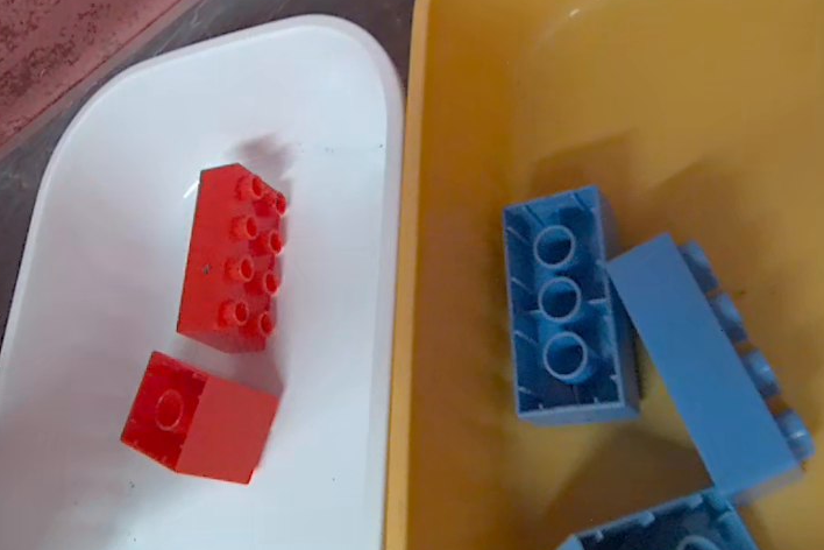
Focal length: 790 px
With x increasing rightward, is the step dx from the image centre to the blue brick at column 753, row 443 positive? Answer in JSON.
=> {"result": "yes"}
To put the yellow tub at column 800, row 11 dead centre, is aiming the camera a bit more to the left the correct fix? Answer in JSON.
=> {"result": "no"}
